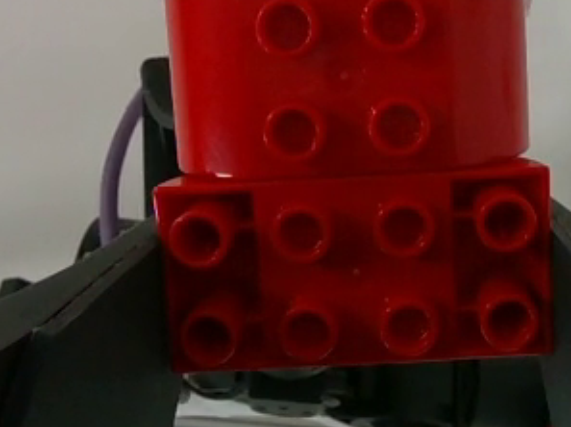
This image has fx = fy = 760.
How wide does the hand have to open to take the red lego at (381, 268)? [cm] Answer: 3.0 centimeters
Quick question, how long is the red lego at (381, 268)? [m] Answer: 0.061 meters
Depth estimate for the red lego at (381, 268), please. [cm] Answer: 11.9 centimeters
